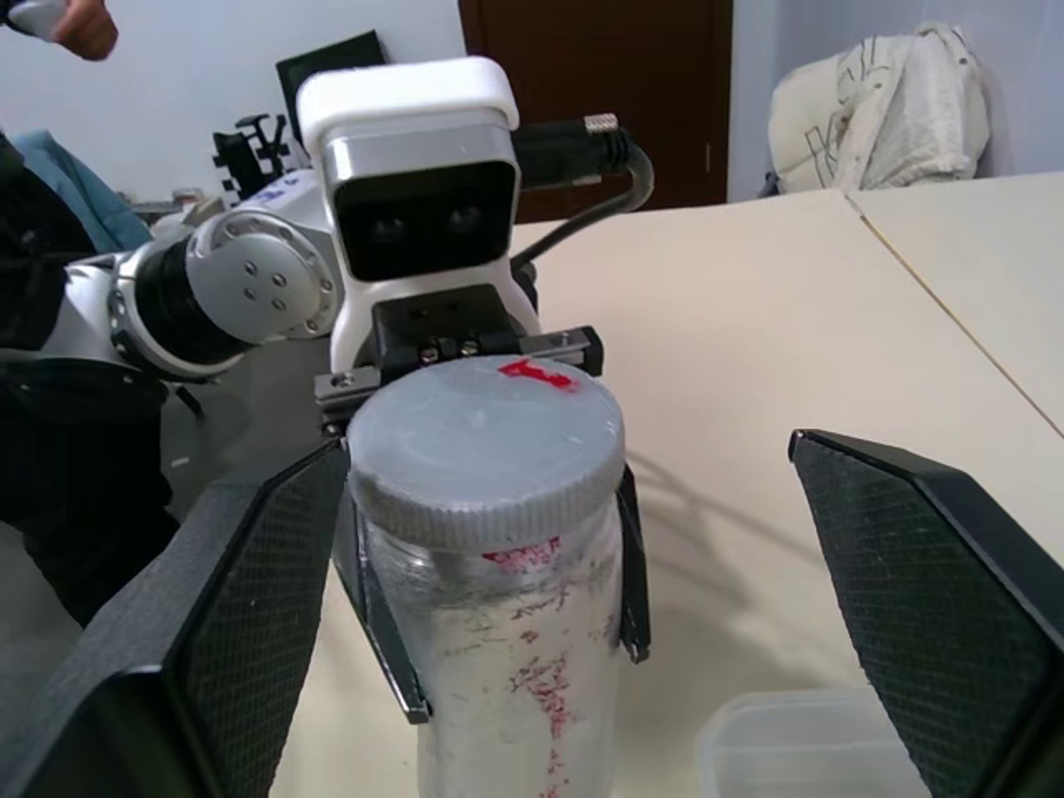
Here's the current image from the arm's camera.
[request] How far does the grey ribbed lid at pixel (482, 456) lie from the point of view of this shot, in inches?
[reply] 4.0 in
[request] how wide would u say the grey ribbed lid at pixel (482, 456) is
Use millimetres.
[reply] 43 mm
